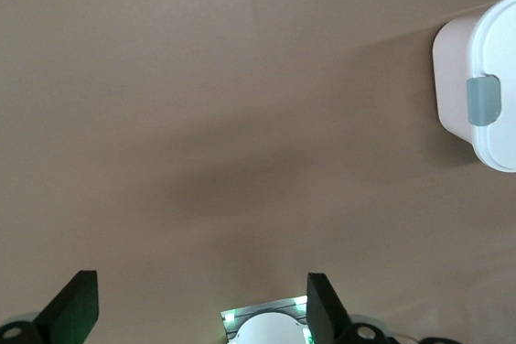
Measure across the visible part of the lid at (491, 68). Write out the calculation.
Physical size ≈ 20.8 cm
Endpoints: (491, 7), (491, 166)
Size in the image = 166 - 7 = 159 px
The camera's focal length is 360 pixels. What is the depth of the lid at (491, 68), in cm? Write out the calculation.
Depth = focal length · physical size / size in the image = 360 · 20.8 / 159 = 47.1 cm
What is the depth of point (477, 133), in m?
0.474
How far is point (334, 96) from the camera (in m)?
0.599
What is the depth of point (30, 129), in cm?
60.4
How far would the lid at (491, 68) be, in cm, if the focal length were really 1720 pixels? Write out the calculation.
Depth = focal length · physical size / size in the image = 1720 · 20.8 / 159 = 225.0 cm
